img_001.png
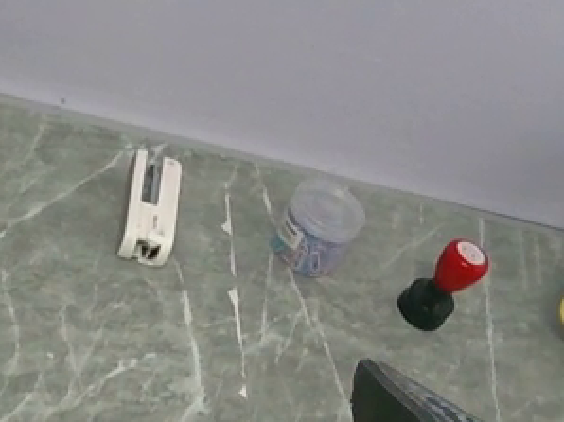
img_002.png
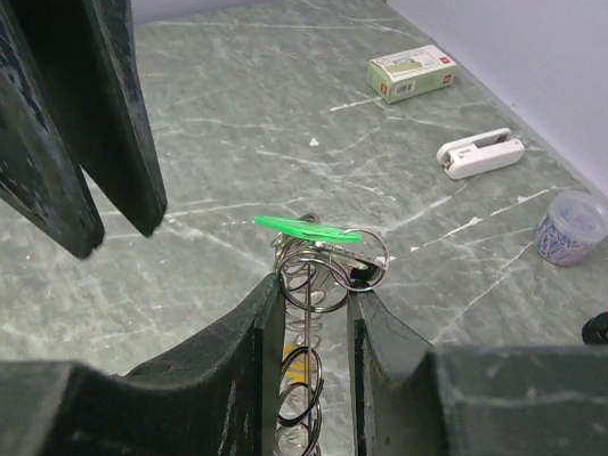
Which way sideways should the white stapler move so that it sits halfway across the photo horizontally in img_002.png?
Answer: Left
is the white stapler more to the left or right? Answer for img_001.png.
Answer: Left
